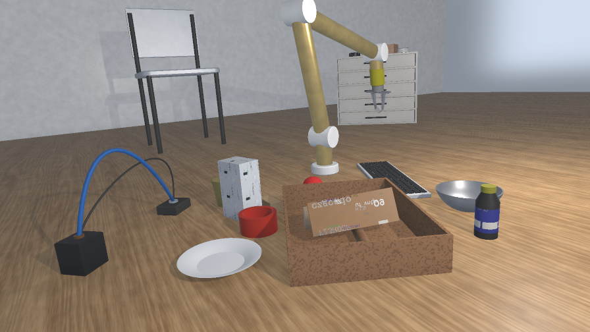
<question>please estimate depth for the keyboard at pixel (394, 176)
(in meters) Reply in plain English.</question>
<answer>Roughly 1.26 m from the viewpoint.</answer>
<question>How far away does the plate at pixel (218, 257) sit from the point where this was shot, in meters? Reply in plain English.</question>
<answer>Looks like 0.78 m.</answer>
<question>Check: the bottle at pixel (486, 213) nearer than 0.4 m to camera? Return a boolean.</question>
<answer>False</answer>
